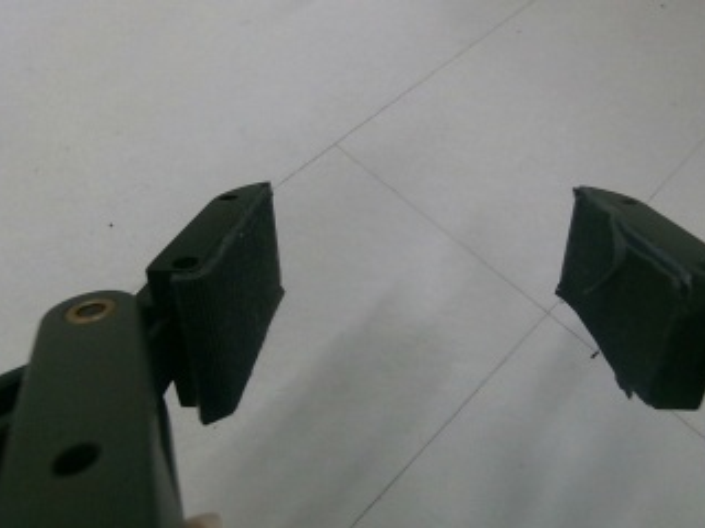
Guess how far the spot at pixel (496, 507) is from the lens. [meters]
0.110 meters.
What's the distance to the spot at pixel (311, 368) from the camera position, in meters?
0.132 meters.
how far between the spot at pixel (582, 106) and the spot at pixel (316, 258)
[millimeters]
113 millimeters.
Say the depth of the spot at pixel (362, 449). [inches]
4.7 inches.
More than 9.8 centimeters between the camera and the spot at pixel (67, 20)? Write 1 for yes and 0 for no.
1
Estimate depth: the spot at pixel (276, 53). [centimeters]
19.8 centimeters.
